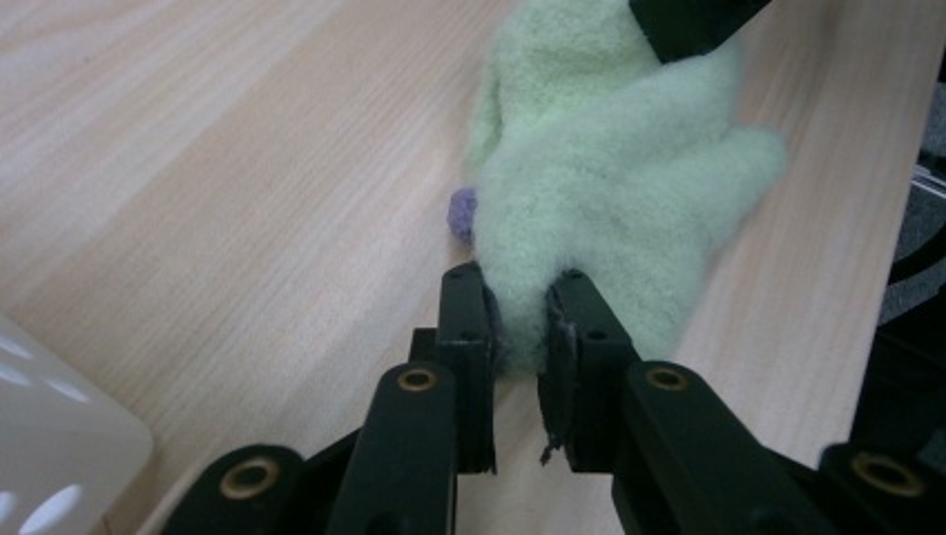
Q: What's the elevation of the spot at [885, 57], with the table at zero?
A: About 0 mm.
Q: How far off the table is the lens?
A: About 119 mm.
